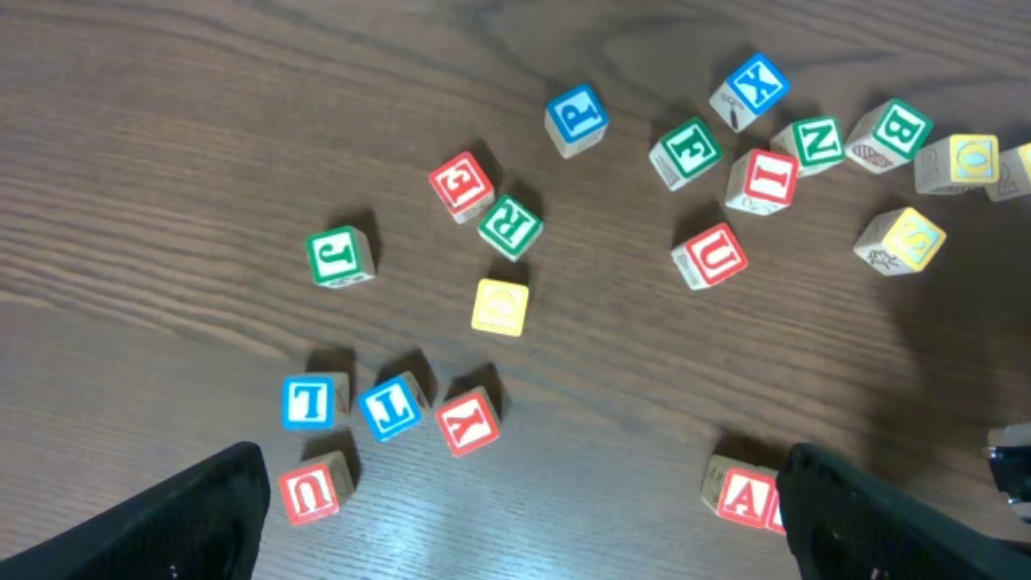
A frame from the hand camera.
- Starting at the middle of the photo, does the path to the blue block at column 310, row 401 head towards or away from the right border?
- Away from
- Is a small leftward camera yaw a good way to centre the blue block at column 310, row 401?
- Yes
